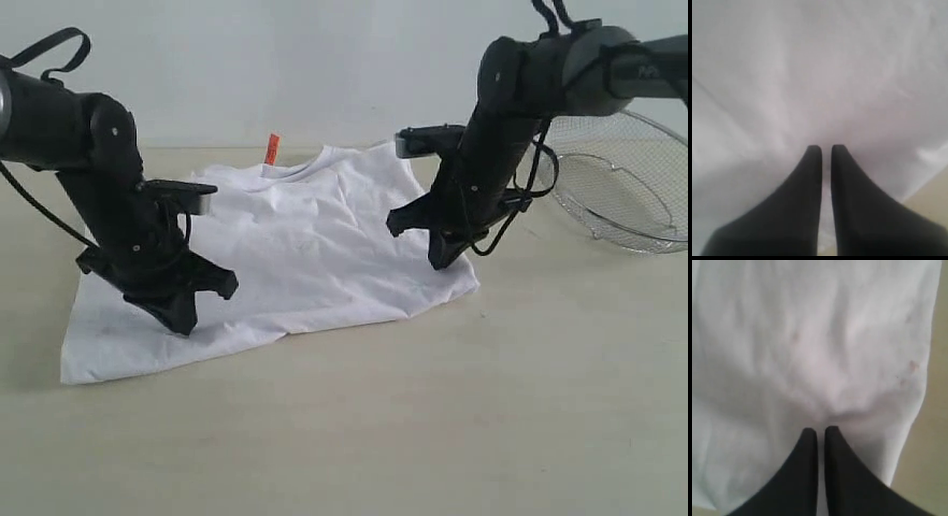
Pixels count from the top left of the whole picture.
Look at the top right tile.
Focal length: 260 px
- Is pixel (697, 68) nearer the camera than pixel (920, 200) is?
- yep
- Give me the range from the camera to pixel (753, 186). (Unit: centimeters) Reply in plain English.
- It's about 14.4 cm away.
- Find the depth of pixel (743, 138). (Unit: centimeters) Reply in plain English.
- Roughly 13.5 cm from the viewpoint.
- What's the distance to the shirt at (816, 80) from the camera position, in centimeters? Reply in plain English.
- Its depth is about 12.7 cm.
- Could you tell me how far apart pixel (920, 200) and the shirt at (816, 80) really are, in centimeters? Reply in plain English.
- Approximately 9.8 cm.
- Give an estimate of the distance between pixel (859, 129) and pixel (743, 138). (Unit: centimeters) Reply in plain English.
- The distance is about 6.1 cm.
- At what distance from the camera does pixel (701, 122) appear, in centimeters? Reply in plain English.
- Depth: 13.2 cm.
- Estimate the distance between the camera and pixel (742, 65). (Unit: centimeters) Reply in plain English.
- About 12.3 cm.
